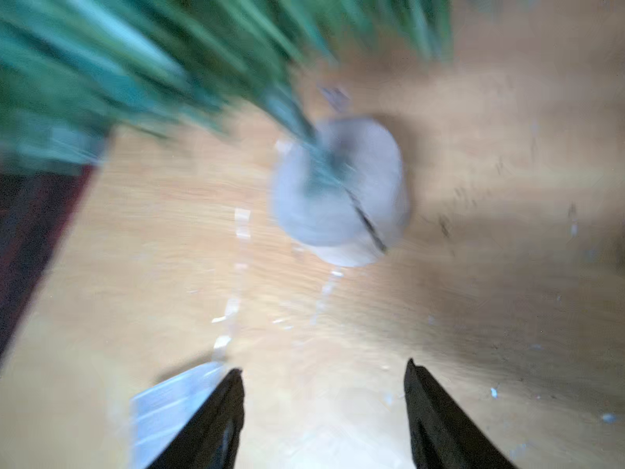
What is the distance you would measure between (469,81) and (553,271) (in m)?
0.15

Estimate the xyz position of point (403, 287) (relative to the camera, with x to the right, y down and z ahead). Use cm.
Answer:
(6.4, 3.4, 18.1)

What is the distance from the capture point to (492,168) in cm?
18.0

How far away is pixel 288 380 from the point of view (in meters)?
0.20

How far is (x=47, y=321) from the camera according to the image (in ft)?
1.17

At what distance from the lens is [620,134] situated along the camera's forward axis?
6.11 inches

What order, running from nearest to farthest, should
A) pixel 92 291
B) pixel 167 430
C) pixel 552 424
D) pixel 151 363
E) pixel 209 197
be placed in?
pixel 552 424
pixel 167 430
pixel 151 363
pixel 209 197
pixel 92 291

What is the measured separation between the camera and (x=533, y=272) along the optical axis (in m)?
0.15

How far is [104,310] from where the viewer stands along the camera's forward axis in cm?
31.1

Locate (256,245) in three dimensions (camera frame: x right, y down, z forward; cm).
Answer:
(-5.2, 0.9, 24.7)

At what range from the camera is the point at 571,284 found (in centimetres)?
14.3

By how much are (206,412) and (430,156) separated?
0.20 meters

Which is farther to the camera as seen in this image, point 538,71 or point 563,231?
point 538,71

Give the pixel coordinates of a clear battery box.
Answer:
(168, 405)

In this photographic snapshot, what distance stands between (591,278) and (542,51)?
0.532 ft

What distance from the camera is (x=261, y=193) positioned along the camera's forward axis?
265mm

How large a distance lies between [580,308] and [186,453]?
19.2 cm

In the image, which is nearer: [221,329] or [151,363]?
[221,329]
